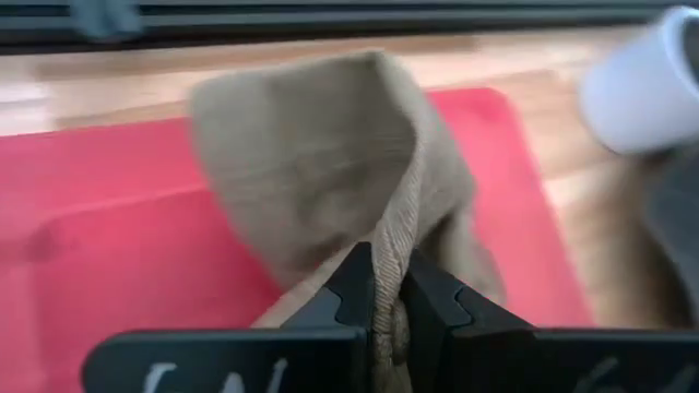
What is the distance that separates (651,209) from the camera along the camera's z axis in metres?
0.259

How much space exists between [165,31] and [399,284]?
0.665 ft

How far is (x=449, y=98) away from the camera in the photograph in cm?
27.1

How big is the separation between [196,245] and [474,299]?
0.533 ft

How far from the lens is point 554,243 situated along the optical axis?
270 mm

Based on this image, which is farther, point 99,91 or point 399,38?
point 399,38

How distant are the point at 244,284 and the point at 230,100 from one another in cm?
10.8

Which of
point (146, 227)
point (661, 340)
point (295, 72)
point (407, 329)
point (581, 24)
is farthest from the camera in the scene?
point (581, 24)

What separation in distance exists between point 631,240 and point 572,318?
9.9 centimetres

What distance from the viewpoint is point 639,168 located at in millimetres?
323

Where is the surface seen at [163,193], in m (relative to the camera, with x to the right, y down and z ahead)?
(-0.102, -0.003, 0.190)

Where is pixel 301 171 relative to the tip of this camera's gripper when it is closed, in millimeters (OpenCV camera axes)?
(-29, -29, 21)

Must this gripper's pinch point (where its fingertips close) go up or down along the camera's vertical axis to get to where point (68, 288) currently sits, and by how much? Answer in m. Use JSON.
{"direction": "down", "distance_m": 0.024}

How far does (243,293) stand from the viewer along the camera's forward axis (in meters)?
0.192

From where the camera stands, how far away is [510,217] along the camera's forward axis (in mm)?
263

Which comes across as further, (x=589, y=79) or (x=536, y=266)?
(x=589, y=79)

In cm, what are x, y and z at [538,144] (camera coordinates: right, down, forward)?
(15.4, -4.5, 29.0)

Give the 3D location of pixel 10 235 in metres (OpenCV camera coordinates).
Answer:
(-0.160, 0.017, 0.164)

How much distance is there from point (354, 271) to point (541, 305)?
0.225 m

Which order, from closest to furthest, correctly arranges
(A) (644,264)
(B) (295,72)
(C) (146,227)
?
(B) (295,72)
(C) (146,227)
(A) (644,264)

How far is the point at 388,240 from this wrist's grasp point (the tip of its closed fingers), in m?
0.024

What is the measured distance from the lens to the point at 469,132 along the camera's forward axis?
0.270 m

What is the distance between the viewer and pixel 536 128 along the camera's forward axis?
0.294 metres

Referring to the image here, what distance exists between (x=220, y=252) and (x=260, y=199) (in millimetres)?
79

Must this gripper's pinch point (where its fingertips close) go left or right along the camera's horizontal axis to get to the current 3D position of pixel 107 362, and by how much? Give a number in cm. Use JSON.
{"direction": "left", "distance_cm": 3.4}

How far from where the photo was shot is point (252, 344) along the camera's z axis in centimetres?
3.4

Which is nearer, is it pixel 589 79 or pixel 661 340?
pixel 661 340
